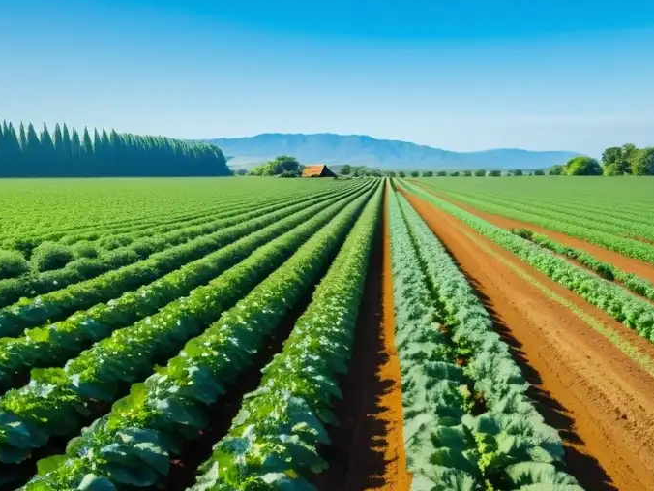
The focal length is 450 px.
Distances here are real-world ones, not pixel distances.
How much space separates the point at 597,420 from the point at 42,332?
11507 millimetres

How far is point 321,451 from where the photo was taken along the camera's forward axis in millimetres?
8262

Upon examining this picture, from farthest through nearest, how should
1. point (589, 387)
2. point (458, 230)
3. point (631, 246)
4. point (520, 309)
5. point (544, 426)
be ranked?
point (458, 230)
point (631, 246)
point (520, 309)
point (589, 387)
point (544, 426)

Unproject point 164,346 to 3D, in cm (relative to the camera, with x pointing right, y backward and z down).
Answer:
(-362, -1125, 224)

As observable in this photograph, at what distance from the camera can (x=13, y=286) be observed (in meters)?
15.9

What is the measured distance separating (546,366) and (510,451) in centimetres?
577

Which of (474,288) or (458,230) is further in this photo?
(458,230)

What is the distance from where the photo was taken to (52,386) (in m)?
7.90

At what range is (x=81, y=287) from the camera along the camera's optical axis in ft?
50.0

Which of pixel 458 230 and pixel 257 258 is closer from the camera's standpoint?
pixel 257 258

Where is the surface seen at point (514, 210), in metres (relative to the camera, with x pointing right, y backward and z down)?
(19.84, -45.56, -3.67)

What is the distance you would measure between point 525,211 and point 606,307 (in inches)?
1288

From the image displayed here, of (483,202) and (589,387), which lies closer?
(589,387)

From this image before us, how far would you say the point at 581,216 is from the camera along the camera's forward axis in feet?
129

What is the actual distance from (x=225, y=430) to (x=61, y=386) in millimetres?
2752

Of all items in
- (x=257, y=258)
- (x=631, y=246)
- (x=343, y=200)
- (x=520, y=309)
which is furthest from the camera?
(x=343, y=200)

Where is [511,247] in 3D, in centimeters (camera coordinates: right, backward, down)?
(1109, -2608, 11)

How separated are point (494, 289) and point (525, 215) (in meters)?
25.4

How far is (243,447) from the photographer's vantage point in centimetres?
623

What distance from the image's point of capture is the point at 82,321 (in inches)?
456

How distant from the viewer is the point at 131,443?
20.8 feet

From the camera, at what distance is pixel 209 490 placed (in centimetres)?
570

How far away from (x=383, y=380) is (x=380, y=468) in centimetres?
313
